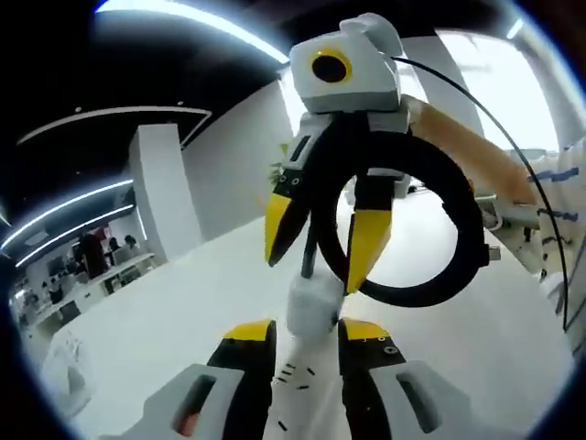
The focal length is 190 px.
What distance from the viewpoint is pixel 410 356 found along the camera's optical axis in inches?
4.45

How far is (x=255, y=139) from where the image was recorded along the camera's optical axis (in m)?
2.518

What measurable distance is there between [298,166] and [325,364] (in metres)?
0.163

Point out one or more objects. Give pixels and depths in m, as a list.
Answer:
- white desk (174,316): 0.271 m
- white charger (311,307): 0.119 m

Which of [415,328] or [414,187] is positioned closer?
[415,328]

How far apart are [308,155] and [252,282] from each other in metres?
0.274

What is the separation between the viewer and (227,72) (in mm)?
1780

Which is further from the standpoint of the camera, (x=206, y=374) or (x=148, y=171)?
(x=148, y=171)

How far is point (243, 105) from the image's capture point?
2397mm

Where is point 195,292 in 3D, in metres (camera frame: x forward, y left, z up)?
(0.363, 0.233, -0.132)

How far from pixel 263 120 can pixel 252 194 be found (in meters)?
1.123

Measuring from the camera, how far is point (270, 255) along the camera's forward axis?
0.135 meters

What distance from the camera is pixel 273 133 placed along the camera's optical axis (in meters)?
2.379

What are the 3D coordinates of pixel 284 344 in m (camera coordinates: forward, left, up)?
(0.174, 0.019, -0.114)

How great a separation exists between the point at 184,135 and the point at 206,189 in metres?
1.174

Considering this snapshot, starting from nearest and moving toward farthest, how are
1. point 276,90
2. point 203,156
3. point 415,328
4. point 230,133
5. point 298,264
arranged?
point 415,328, point 298,264, point 276,90, point 230,133, point 203,156

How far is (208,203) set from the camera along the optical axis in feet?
10.796

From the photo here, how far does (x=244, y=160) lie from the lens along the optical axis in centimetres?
269.5
